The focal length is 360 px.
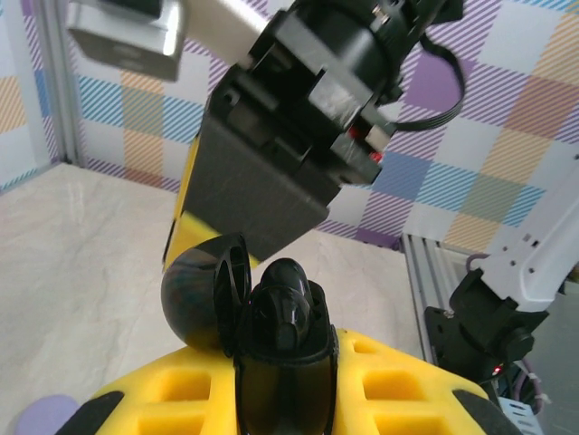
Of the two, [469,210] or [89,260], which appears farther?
[469,210]

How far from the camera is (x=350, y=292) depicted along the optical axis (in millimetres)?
559

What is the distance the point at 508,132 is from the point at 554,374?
0.39 meters

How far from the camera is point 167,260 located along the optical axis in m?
0.14

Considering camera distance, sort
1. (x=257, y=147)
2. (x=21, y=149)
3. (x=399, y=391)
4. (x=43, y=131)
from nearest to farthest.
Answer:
(x=399, y=391) → (x=257, y=147) → (x=21, y=149) → (x=43, y=131)

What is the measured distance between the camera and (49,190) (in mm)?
630

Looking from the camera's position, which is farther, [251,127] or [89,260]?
[89,260]

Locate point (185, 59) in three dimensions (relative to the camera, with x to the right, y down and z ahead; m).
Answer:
(-0.180, -0.291, 0.646)

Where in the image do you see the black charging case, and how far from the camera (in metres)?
(285,313), 0.069 metres

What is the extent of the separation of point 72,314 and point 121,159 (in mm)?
438

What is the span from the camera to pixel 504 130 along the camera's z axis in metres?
0.61

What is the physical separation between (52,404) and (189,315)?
35.7cm

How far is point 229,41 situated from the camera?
0.476 ft

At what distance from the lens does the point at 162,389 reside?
6.4cm

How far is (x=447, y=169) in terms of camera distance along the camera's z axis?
664 millimetres

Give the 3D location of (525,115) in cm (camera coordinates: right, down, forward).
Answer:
(40.9, -17.5, 59.7)

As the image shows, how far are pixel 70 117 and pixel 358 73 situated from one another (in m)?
0.76

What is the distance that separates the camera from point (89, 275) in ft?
1.60
